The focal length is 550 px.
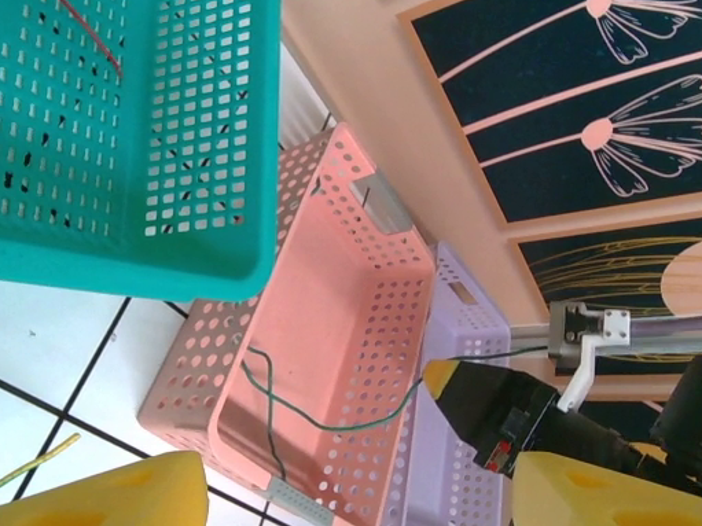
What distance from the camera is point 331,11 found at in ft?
1.806

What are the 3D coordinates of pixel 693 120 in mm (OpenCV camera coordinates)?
(345, -144, 547)

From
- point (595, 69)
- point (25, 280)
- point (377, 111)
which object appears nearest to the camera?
point (25, 280)

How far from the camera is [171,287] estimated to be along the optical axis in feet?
0.879

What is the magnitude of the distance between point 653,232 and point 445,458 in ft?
1.301

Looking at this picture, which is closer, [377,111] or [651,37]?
[651,37]

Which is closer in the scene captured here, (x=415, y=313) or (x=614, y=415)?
(x=415, y=313)

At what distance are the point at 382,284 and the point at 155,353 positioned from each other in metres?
0.286

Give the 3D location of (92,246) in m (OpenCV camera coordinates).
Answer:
(-0.164, -0.010, 0.344)

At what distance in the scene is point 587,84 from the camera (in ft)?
1.787

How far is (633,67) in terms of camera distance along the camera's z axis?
20.47 inches

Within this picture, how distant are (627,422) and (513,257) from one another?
29.3cm

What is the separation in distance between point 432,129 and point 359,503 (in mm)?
413

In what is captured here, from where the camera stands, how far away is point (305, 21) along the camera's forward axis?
56.6 centimetres

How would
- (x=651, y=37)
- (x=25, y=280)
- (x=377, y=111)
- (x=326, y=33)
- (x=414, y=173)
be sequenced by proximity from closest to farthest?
(x=25, y=280) < (x=651, y=37) < (x=326, y=33) < (x=377, y=111) < (x=414, y=173)

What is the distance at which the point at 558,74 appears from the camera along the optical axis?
21.42 inches

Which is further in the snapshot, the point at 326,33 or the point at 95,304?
the point at 326,33

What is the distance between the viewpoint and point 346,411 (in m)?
0.521

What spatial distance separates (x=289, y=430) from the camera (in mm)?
479

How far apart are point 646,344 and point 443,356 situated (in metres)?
0.324

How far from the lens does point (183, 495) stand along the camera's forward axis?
8.3cm

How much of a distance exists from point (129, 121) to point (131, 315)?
0.134m

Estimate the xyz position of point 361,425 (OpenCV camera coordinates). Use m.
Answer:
(0.010, 0.150, 0.500)
